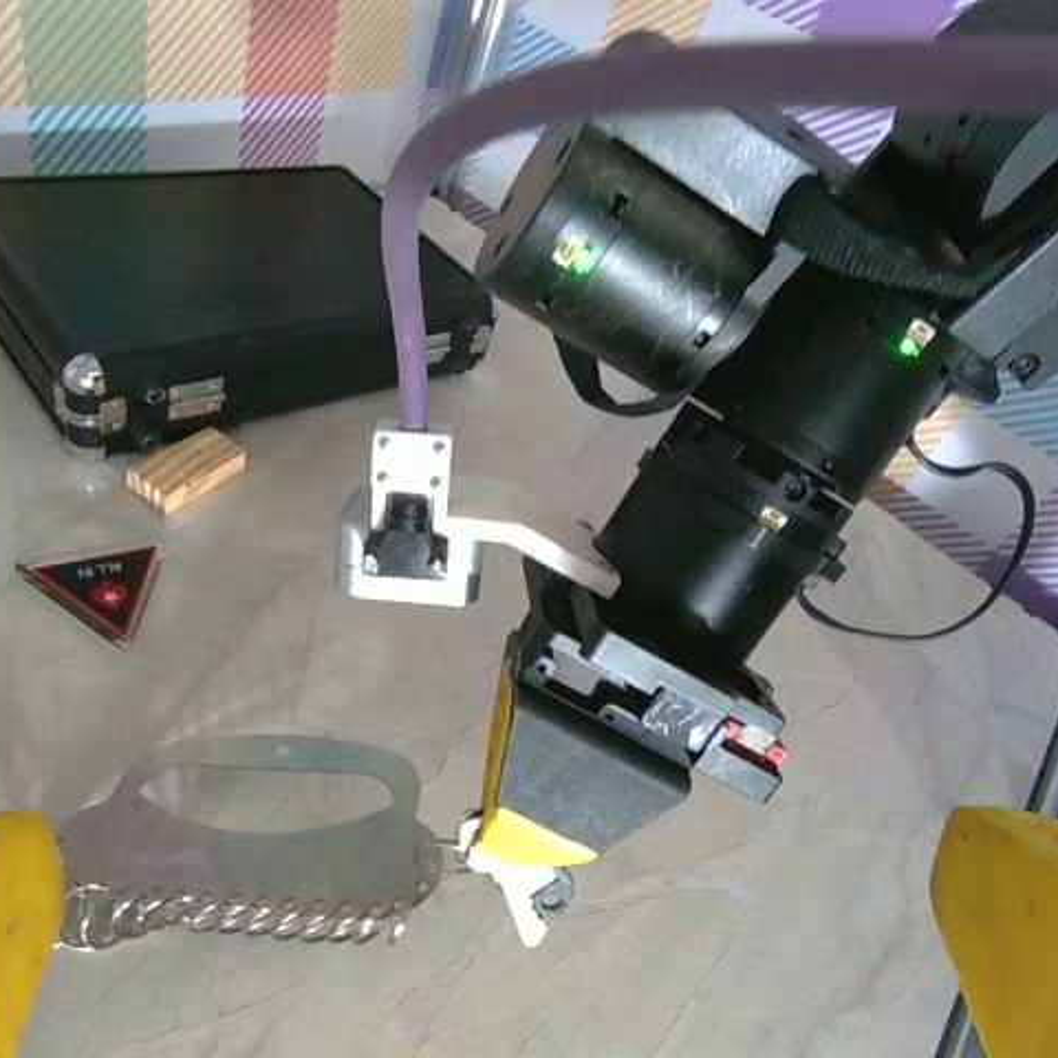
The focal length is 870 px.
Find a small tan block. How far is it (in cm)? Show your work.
Location: (184, 472)
Edges: (140, 495), (235, 443)
Span in pixels = √((235 − 140)² + (495 − 443)²) = 108 px
Real span ≈ 6.1 cm
Depth = focal length × real span ÷ span in pixels = 870 × 6.1 ÷ 108 = 49.1 cm
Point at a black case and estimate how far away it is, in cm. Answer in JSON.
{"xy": [164, 307], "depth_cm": 47.5}
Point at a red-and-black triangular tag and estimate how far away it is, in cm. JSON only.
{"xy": [100, 585], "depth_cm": 40.8}
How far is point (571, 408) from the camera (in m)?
0.654
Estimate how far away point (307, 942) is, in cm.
32.9
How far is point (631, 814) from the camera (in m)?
0.252
